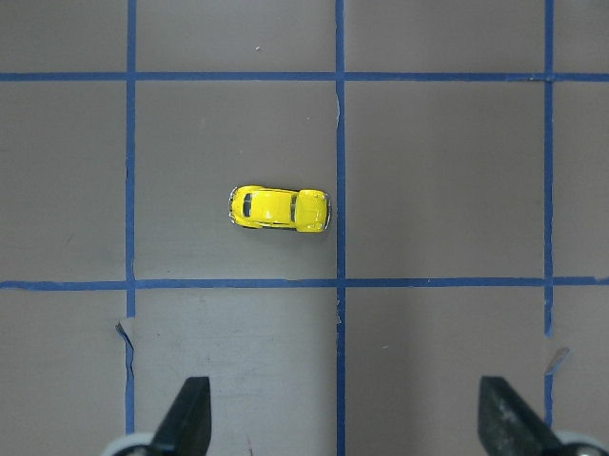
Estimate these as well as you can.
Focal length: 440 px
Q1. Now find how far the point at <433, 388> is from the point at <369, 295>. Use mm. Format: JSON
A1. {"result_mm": 131}

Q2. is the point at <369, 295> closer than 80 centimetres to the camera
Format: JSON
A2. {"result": true}

